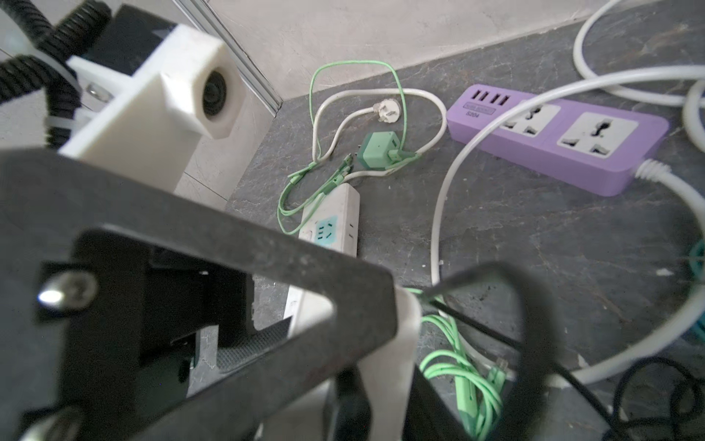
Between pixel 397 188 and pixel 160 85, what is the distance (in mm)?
260

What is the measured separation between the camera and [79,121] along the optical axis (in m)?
0.097

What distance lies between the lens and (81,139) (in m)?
0.079

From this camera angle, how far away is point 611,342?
0.159 meters

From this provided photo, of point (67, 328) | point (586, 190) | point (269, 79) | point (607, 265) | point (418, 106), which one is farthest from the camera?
point (269, 79)

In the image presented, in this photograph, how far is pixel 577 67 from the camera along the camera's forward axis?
24.8 centimetres

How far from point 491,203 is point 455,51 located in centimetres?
25.6

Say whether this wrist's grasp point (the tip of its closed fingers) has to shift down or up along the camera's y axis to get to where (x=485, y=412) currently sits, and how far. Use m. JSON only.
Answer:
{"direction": "down", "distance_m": 0.071}

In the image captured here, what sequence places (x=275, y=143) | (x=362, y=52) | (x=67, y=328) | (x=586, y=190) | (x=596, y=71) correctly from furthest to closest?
(x=275, y=143) > (x=362, y=52) > (x=596, y=71) > (x=586, y=190) > (x=67, y=328)

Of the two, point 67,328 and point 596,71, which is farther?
point 596,71

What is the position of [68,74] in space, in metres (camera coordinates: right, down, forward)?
(-0.101, -0.052, 0.093)

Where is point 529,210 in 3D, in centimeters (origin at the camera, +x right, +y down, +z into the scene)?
(17.0, -0.8, 21.8)

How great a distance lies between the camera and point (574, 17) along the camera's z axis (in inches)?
11.17

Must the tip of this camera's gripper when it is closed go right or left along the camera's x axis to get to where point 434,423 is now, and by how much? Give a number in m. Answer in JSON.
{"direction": "right", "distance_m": 0.023}

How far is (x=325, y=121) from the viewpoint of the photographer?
48.0cm

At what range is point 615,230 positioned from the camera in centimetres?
18.2

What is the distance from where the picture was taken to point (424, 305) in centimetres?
23.1

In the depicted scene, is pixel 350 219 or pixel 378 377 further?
pixel 350 219

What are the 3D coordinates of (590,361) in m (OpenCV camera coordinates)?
(0.165, 0.086, 0.160)

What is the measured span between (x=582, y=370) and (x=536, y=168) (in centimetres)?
15.4

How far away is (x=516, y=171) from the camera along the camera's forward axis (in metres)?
0.240

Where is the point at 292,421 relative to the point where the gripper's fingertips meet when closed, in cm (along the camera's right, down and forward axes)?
(-0.9, -0.8, -3.8)

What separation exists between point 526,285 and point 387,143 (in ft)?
0.673

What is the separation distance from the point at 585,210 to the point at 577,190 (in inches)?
0.70

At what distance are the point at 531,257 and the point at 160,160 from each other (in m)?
0.259

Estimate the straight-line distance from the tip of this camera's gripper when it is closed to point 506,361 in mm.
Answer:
161

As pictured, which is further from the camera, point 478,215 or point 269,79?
point 269,79
